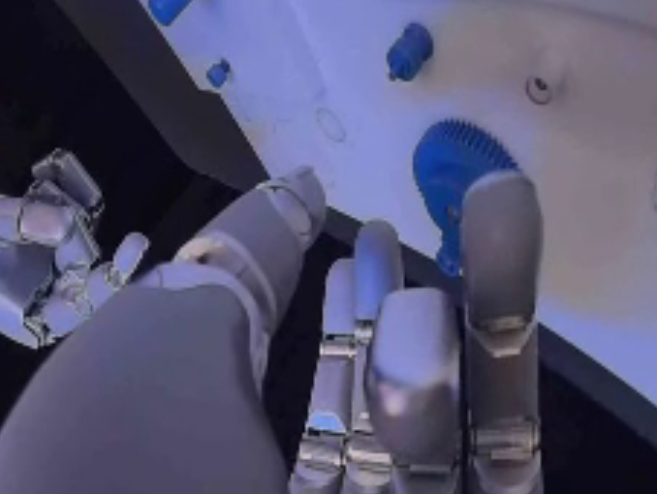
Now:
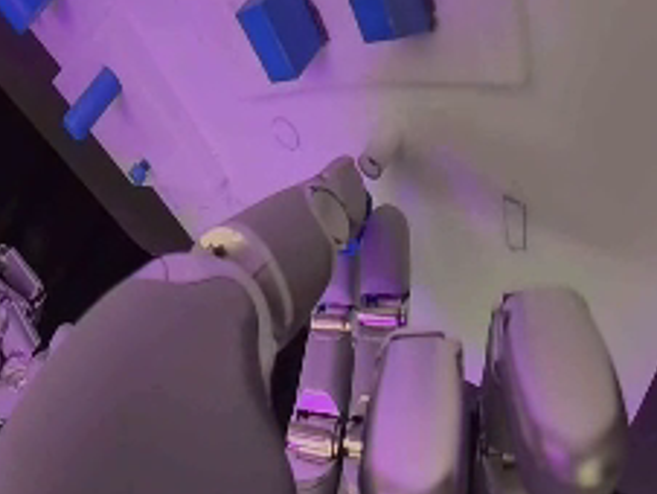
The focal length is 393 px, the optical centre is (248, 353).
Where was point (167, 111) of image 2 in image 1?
[270, 4]
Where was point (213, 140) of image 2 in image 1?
[320, 42]
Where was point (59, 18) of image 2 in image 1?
out of view
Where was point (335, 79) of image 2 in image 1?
out of view
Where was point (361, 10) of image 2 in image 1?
out of view
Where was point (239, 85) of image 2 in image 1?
out of view
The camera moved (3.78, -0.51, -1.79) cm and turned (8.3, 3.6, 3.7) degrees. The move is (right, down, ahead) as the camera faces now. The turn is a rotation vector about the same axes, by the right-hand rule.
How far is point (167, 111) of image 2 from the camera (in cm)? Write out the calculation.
Match in image 1: (270, 4)
Lens distortion: too large to triangulate
Estimated depth: about 20.4 cm
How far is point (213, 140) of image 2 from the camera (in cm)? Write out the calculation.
Match in image 1: (320, 42)
Lens distortion: too large to triangulate
Estimated depth: about 21.3 cm
